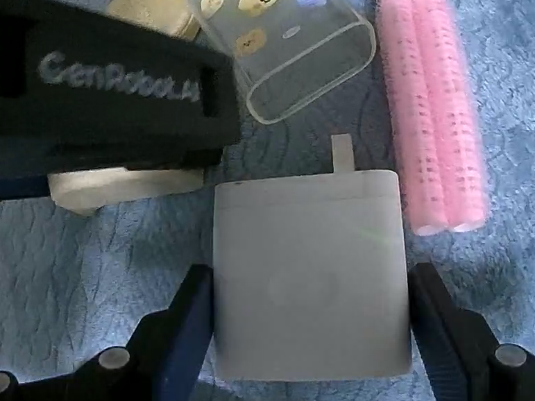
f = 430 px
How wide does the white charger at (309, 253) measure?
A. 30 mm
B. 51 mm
B. 51 mm
